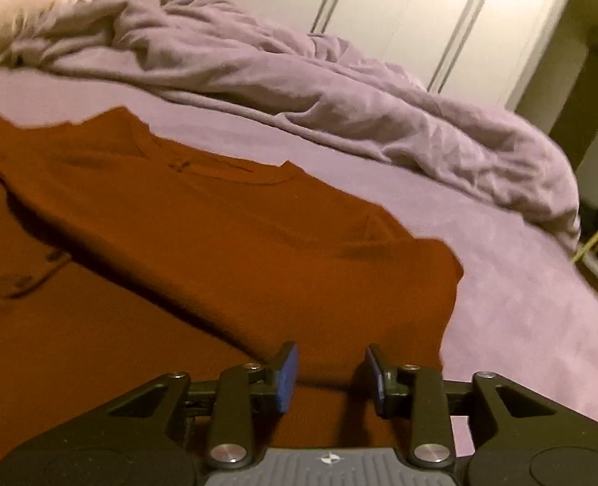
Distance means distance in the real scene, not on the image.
Quick check: how far is point x=463, y=140 from point x=236, y=282?
Answer:
It comes to 0.548 meters.
Point x=327, y=196 closer than 0.2 meters to the lens?
Answer:
No.
How far is point x=436, y=23 from where the picture was taken?
Answer:
The depth is 1.655 meters.
Quick one: point x=426, y=420 nearer the lens than point x=409, y=15?
Answer:
Yes.
Estimate how far point x=327, y=196 lies from point x=436, y=23 in the physical scene.
Answer:
roughly 2.006 meters
Depth of point x=463, y=140 from the viewer?
Answer:
0.569 meters.
For this image, determine the depth of point x=236, y=282.
Answer:
Roughly 0.193 meters from the viewpoint.
